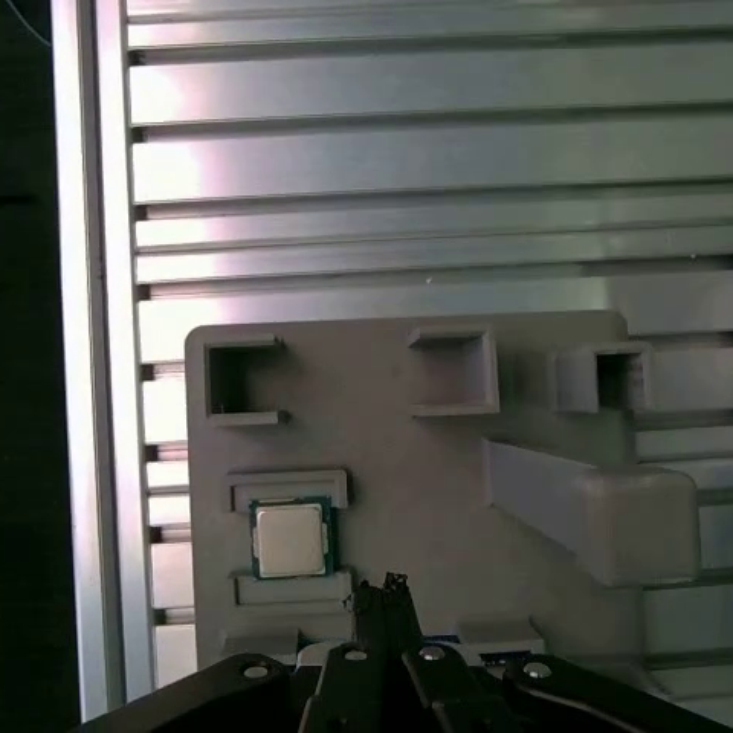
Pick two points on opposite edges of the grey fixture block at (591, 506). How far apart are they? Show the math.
Real size ≈ 2.7 cm
Endpoints: (581, 564), (598, 467)
Size in pixels = √((598 − 581)² + (564 − 467)²) = 98 px
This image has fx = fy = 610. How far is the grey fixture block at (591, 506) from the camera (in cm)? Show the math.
Distance from the camera = focal length × real size / size in pixels = 610 × 2.7 / 98 = 16.8 cm
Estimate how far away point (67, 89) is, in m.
0.302
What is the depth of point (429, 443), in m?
0.293
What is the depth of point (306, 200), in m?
0.304
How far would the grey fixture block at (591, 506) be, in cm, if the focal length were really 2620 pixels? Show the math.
Distance from the camera = focal length × real size / size in pixels = 2620 × 2.7 / 98 = 72.2 cm
